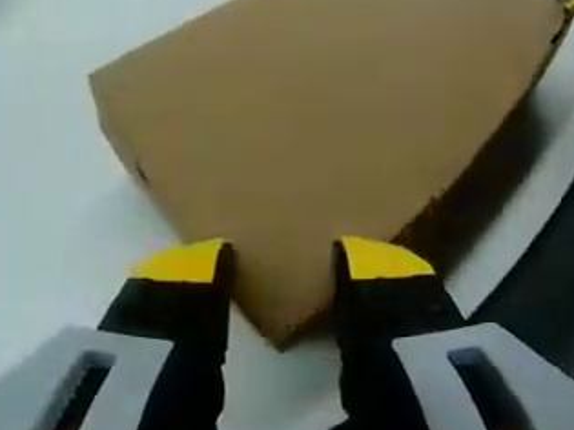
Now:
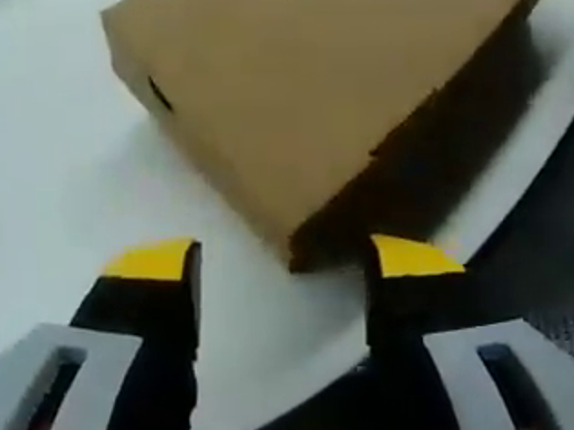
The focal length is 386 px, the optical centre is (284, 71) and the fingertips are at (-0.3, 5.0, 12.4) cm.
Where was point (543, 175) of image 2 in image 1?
[539, 240]
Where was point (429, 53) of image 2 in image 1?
[433, 141]
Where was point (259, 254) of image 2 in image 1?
[247, 327]
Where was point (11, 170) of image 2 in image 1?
out of view
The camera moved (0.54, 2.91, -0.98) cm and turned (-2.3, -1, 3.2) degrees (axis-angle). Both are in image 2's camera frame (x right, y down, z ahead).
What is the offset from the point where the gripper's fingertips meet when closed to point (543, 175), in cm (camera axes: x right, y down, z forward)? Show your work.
In image 1: (539, 240)
Lens distortion: too large to triangulate
Depth ≈ 20.8 cm
Right of the camera ≈ 17.4 cm
Down from the camera ≈ 7.0 cm
Offset = (right, down, depth) - fingertips = (17.4, 7.0, 20.8) - (-0.3, 5.0, 12.4) = (17.7, 2.0, 8.4) cm
Between the fingers? no
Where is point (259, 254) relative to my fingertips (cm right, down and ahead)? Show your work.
In image 1: (247, 327)
Lens distortion: too large to triangulate
Depth ≈ 19.2 cm
Right of the camera ≈ -1.3 cm
Down from the camera ≈ 9.9 cm
Offset = (right, down, depth) - fingertips = (-1.3, 9.9, 19.2) - (-0.3, 5.0, 12.4) = (-1.0, 4.9, 6.8) cm
Between the fingers? no
